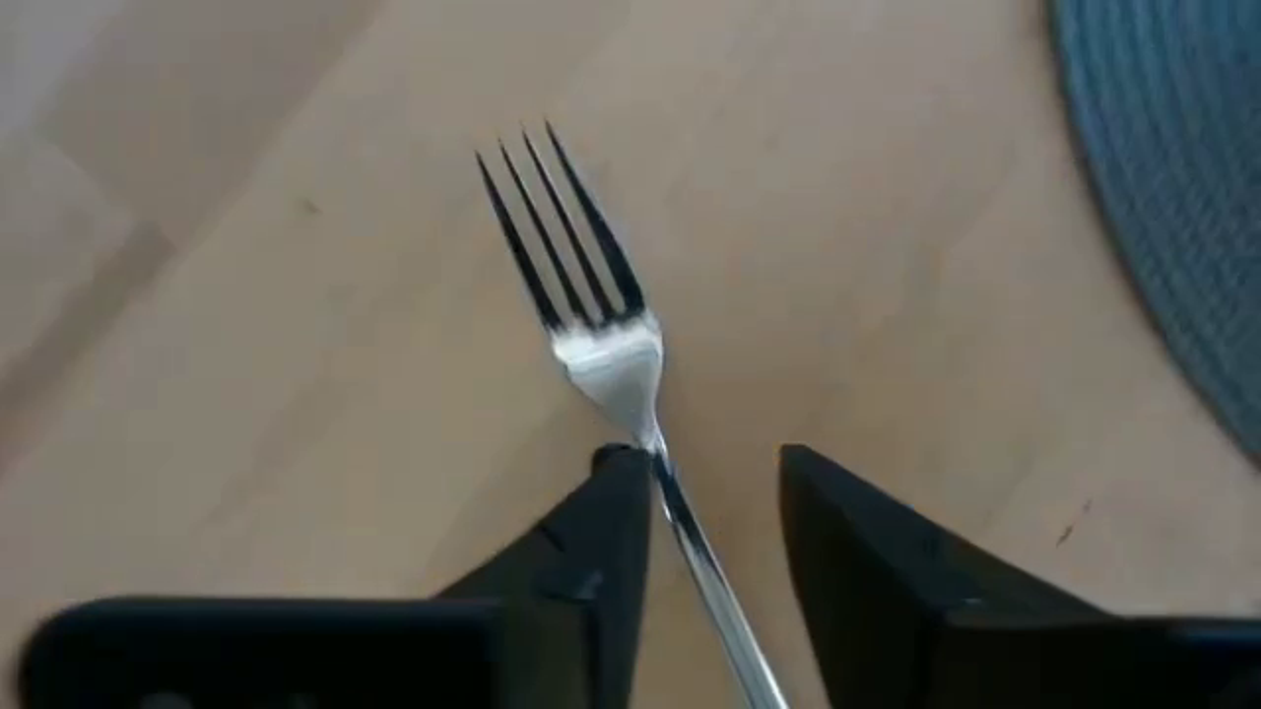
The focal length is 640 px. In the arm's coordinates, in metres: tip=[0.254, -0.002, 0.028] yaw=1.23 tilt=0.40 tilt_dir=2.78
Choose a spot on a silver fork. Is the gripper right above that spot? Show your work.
Silver fork: pixel (615, 359)
Going straight down, the gripper lands at: (678, 450)
Gap right in the picture ≈ -0.015 m
Gap up in the picture ≈ 0.021 m
Picture right, in the arm's axes = (cos(yaw), sin(yaw)) = (cos(1.23), sin(1.23)) = (0.334, 0.942)
Picture up, in the arm's axes = (-sin(yaw), cos(yaw)) = (-0.942, 0.334)
Move = gap right × picture right + gap up × picture up = -0.015 × (0.334, 0.942) + 0.021 × (-0.942, 0.334) = (-0.025, -0.007) m
Target = tip + move = (0.254, -0.002) + (-0.025, -0.007) = (0.229, -0.009) m
Distance to move = √((-0.025)² + (-0.007)²) = 0.026 m
Lined up (within 0.02 m)? 0.026 ≥ 0.02, so no
